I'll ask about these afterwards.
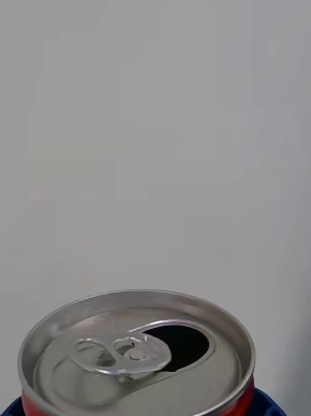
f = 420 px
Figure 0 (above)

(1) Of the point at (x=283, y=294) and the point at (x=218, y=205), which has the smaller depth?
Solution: The point at (x=218, y=205)
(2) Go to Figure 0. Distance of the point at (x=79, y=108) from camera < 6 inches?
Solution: Nope
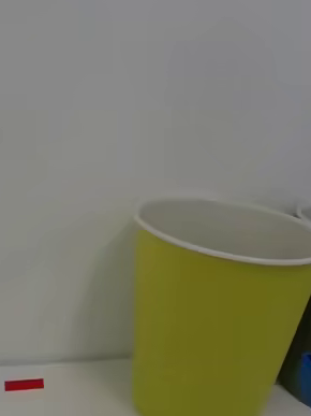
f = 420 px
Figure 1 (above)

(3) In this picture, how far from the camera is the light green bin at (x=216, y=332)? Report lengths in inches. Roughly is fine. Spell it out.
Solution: Fifteen inches
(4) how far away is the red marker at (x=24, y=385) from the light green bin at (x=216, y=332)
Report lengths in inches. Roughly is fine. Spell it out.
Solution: Ten inches
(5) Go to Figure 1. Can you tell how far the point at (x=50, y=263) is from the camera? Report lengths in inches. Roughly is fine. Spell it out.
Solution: Twenty inches
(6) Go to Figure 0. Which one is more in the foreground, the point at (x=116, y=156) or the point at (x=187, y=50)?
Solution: The point at (x=116, y=156)
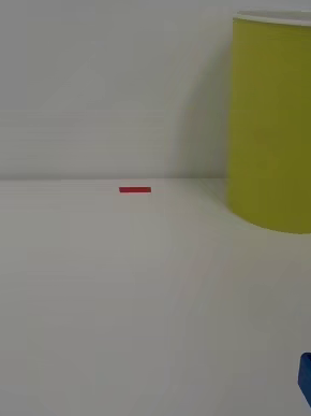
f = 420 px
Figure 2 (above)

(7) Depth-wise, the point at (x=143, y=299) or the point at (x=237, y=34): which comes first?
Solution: The point at (x=143, y=299)
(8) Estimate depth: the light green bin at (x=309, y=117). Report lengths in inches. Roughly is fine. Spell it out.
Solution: Seventeen inches
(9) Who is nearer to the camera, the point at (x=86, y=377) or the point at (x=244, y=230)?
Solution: The point at (x=86, y=377)
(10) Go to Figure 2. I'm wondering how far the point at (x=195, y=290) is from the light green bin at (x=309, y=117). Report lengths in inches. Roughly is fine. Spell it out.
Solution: Eight inches
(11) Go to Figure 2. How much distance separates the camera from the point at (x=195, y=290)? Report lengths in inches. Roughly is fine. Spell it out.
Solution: Sixteen inches
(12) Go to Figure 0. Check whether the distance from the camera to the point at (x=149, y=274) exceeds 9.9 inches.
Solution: Yep
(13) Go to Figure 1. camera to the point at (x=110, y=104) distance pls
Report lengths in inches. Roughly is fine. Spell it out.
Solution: Nineteen inches
